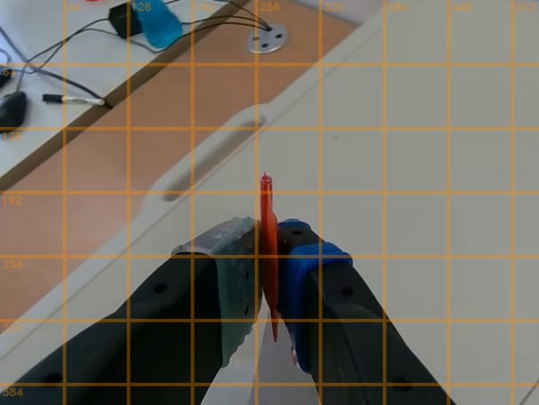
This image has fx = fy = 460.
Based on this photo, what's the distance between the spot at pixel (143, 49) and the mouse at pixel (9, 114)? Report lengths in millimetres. about 261 millimeters
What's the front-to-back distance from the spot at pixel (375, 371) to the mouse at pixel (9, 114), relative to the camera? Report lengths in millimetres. about 792 millimeters
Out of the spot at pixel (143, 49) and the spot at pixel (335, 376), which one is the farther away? the spot at pixel (143, 49)
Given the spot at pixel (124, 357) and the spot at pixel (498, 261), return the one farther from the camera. the spot at pixel (498, 261)
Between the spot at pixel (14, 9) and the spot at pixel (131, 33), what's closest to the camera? the spot at pixel (131, 33)
